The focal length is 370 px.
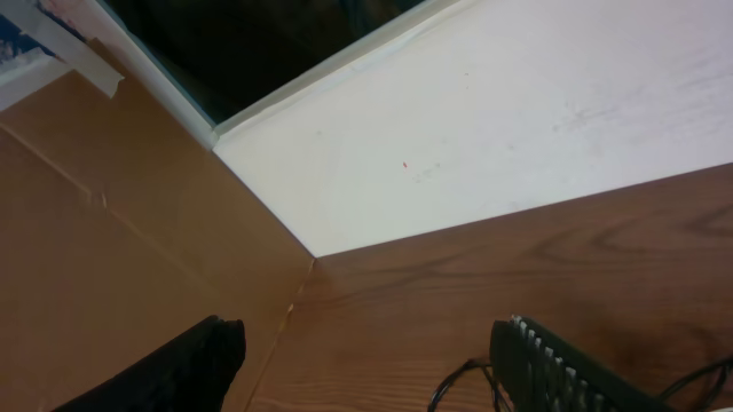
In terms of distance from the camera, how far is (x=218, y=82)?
70.6cm

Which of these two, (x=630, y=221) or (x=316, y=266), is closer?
(x=630, y=221)

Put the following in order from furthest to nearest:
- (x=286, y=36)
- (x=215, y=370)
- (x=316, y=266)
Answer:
(x=316, y=266)
(x=286, y=36)
(x=215, y=370)

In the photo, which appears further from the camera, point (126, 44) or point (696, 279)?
point (126, 44)

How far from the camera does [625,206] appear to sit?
1.806 ft

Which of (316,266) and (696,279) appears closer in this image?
(696,279)

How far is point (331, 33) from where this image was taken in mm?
585

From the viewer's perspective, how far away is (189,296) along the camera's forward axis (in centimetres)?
64.8

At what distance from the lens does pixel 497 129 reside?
56.9cm

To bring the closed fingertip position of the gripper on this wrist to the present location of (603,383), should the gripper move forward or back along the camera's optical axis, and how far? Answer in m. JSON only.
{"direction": "back", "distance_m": 0.035}

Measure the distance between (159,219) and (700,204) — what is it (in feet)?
2.683

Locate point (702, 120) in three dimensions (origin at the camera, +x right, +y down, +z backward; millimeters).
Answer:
(438, -114, -484)

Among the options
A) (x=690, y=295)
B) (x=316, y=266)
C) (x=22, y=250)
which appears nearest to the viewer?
(x=690, y=295)

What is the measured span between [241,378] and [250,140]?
45.0 cm

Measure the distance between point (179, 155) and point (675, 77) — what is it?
779 millimetres

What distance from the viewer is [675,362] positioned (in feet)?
1.268

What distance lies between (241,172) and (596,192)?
26.29 inches

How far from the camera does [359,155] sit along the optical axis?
2.207 feet

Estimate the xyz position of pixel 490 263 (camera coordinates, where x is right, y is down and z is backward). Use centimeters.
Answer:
(20.1, 9.3, -61.5)

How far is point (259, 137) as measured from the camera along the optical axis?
709 millimetres

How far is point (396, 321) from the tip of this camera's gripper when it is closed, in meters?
0.568

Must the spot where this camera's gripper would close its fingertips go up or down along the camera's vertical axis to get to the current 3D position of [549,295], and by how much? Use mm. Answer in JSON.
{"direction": "down", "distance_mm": 90}

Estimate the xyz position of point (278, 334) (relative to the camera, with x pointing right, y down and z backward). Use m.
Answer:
(-0.191, 0.269, -0.784)

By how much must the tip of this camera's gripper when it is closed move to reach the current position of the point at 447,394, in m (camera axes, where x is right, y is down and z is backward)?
(0.105, 0.217, -0.400)

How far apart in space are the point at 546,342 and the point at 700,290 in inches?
19.30

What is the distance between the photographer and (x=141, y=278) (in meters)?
0.591

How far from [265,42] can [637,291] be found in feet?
2.161
